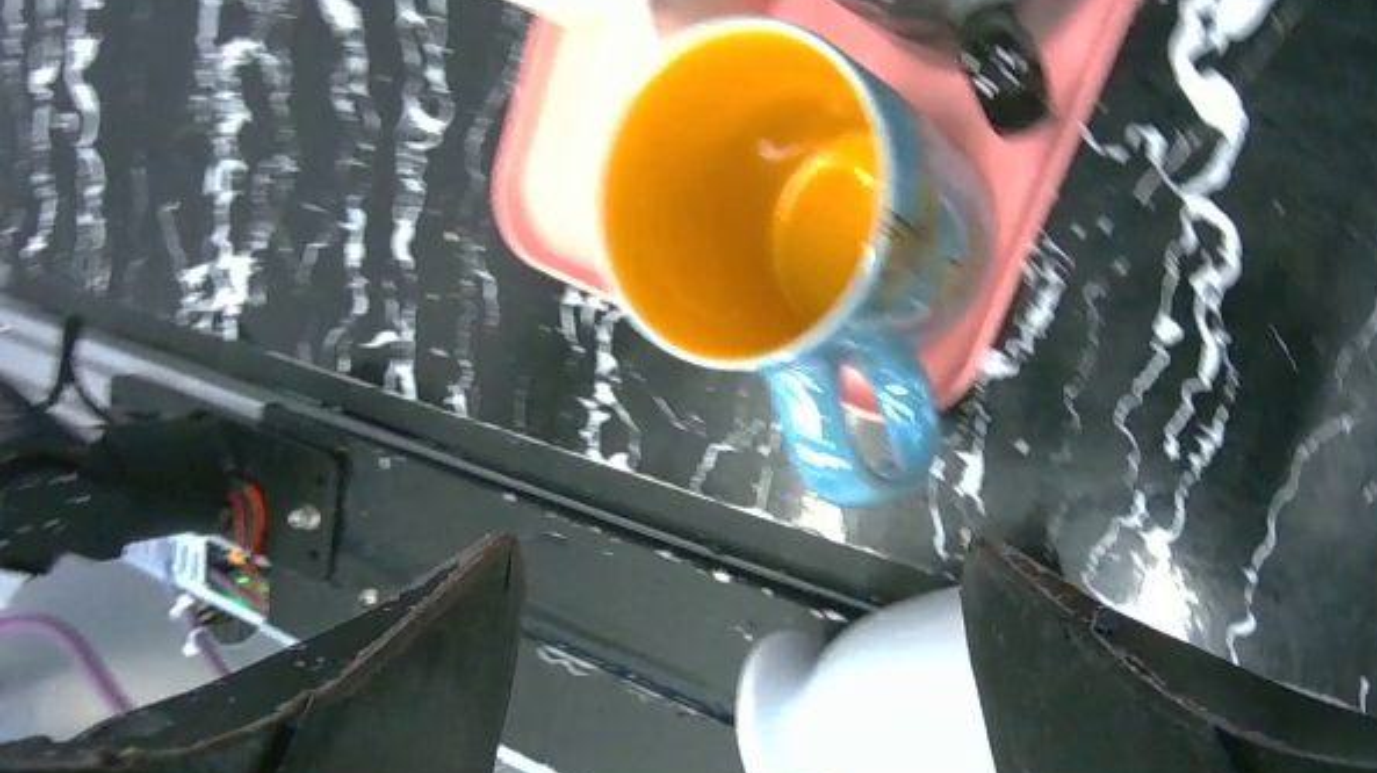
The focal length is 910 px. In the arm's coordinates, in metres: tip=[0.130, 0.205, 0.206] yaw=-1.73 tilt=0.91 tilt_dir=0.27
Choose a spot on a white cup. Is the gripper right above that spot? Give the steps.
White cup: pixel (895, 739)
Going straight down, the gripper lands at: (1011, 464)
Gap right in the image ≈ -0.017 m
Gap up in the image ≈ -0.077 m
Image right, in the arm's axes = (cos(yaw), sin(yaw)) = (cos(-1.73), sin(-1.73)) = (-0.159, -0.987)
Image up, in the arm's axes = (-sin(yaw), cos(yaw)) = (0.987, -0.159)
Move = gap right × image right + gap up × image up = -0.017 × (-0.159, -0.987) + (-0.077) × (0.987, -0.159) = (-0.073, 0.029) m
New position = tip + move = (0.130, 0.205) + (-0.073, 0.029) = (0.057, 0.234) m
Distance to move = √((-0.073)² + 0.029²) = 0.079 m
Lined up (within 0.02 m)? 0.079 ≥ 0.02, so no
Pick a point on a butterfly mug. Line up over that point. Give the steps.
Butterfly mug: pixel (744, 191)
Going straight down, the gripper lands at: (1011, 464)
Gap right in the image ≈ -0.072 m
Gap up in the image ≈ 0.092 m
Image right, in the arm's axes = (cos(yaw), sin(yaw)) = (cos(-1.73), sin(-1.73)) = (-0.159, -0.987)
Image up, in the arm's axes = (-sin(yaw), cos(yaw)) = (0.987, -0.159)
Move = gap right × image right + gap up × image up = -0.072 × (-0.159, -0.987) + 0.092 × (0.987, -0.159) = (0.102, 0.056) m
New position = tip + move = (0.130, 0.205) + (0.102, 0.056) = (0.232, 0.261) m
Distance to move = √(0.102² + 0.056²) = 0.116 m
Already lined up (within 0.02 m)? 0.116 ≥ 0.02, so no
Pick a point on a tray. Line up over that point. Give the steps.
Tray: pixel (1008, 219)
Going straight down, the gripper lands at: (1011, 464)
Gap right in the image ≈ 0.001 m
Gap up in the image ≈ 0.083 m
Image right, in the arm's axes = (cos(yaw), sin(yaw)) = (cos(-1.73), sin(-1.73)) = (-0.159, -0.987)
Image up, in the arm's axes = (-sin(yaw), cos(yaw)) = (0.987, -0.159)
Move = gap right × image right + gap up × image up = 0.001 × (-0.159, -0.987) + 0.083 × (0.987, -0.159) = (0.082, -0.014) m
New position = tip + move = (0.130, 0.205) + (0.082, -0.014) = (0.212, 0.191) m
Distance to move = √(0.082² + (-0.014)²) = 0.083 m
Already lined up (within 0.02 m)? 0.083 ≥ 0.02, so no
